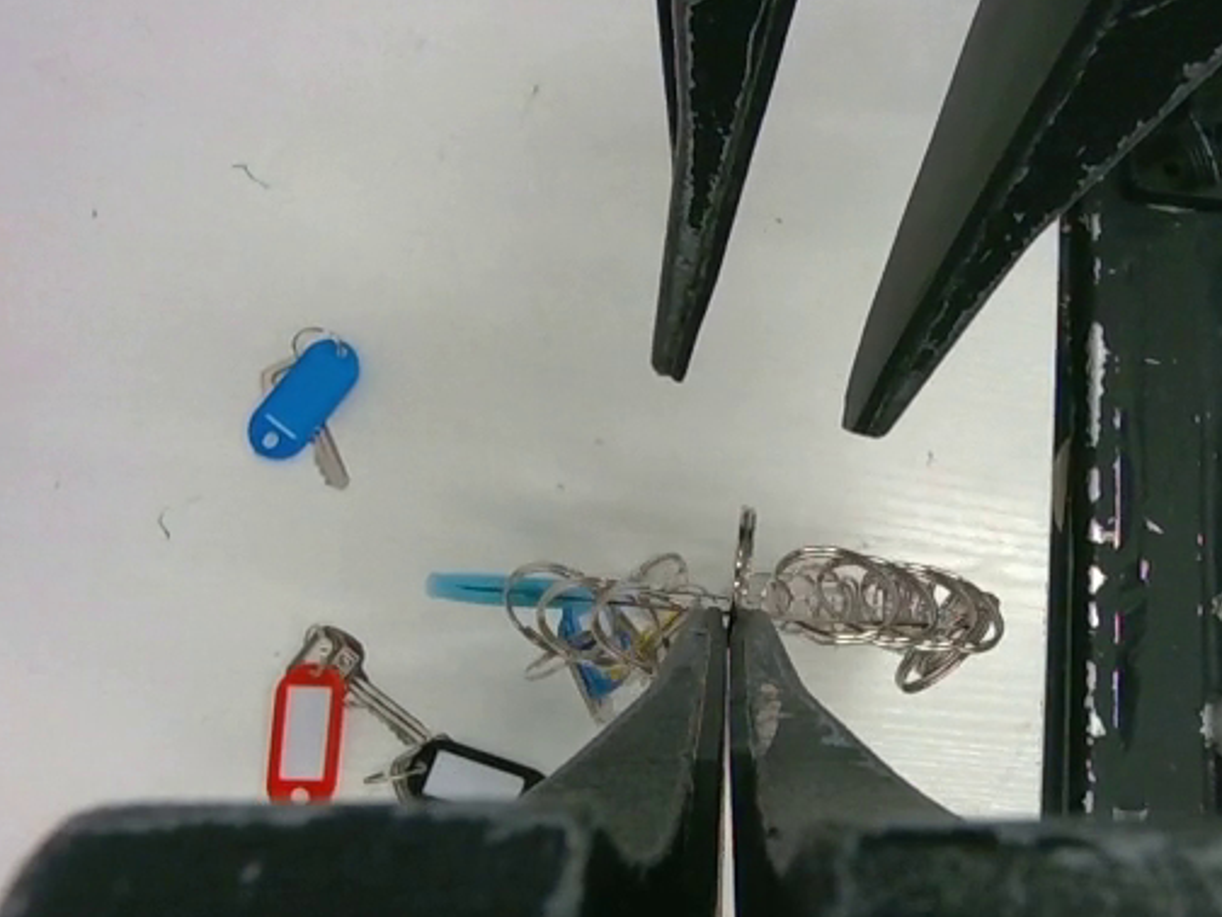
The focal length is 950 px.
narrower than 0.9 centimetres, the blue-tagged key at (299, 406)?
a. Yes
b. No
b.
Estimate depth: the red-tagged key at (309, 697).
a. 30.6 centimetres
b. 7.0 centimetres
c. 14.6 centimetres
a.
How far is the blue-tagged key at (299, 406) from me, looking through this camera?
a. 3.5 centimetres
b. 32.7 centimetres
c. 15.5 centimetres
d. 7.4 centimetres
b.
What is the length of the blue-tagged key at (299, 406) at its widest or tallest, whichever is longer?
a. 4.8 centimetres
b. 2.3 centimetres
a.
